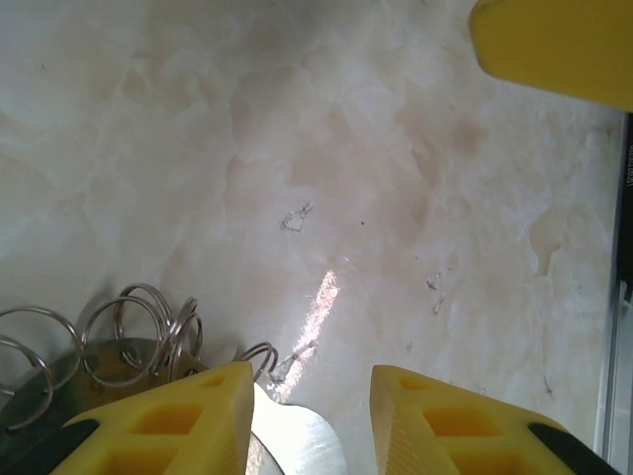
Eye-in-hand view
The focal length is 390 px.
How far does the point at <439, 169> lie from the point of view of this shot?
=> The depth of the point at <439, 169> is 189mm.
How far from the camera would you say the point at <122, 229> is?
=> The camera is separated from the point at <122, 229> by 112mm.
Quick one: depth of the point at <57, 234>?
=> The point at <57, 234> has a depth from the camera of 103mm.
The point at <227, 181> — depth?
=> From the viewpoint of this photo, the point at <227, 181> is 131mm away.
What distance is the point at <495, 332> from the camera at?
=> The depth of the point at <495, 332> is 188mm.
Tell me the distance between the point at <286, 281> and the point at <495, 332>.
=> The estimated distance from the point at <495, 332> to the point at <286, 281> is 115mm.
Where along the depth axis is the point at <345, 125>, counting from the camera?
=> From where the picture was taken, the point at <345, 125> is about 163mm away.
